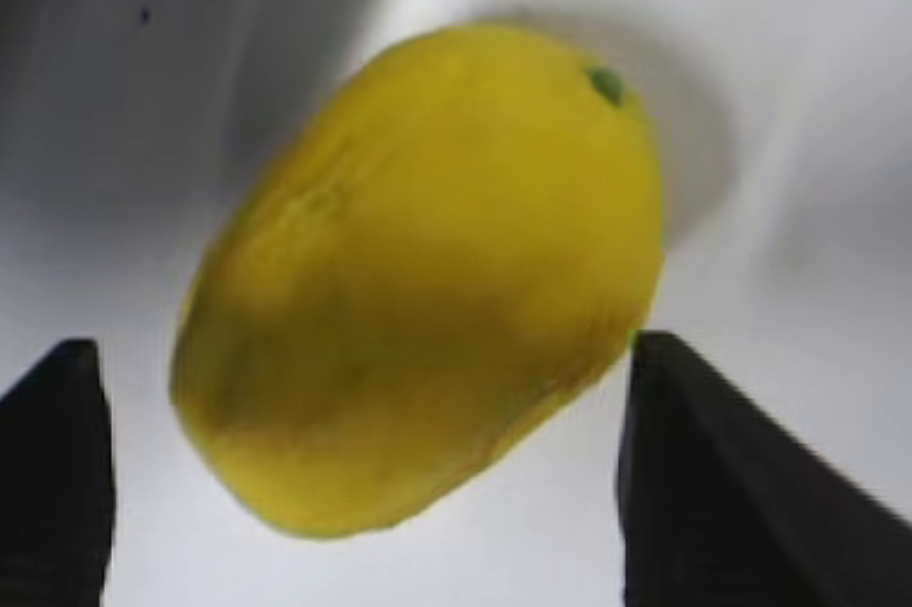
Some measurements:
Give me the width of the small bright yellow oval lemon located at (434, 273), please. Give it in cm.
~4.1 cm
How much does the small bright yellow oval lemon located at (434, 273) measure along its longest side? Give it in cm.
~6.5 cm
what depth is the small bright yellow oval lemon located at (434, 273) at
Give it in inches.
~4.7 in
